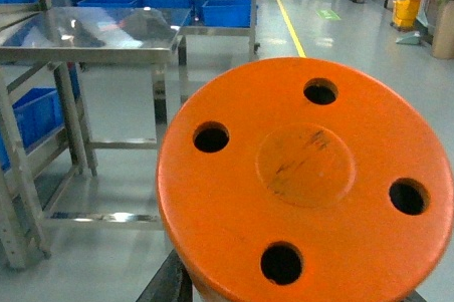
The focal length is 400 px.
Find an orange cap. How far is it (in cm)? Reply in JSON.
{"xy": [305, 199], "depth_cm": 6.3}
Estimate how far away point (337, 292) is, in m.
0.060
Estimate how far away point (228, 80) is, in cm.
7.4
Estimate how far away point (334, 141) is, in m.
0.065
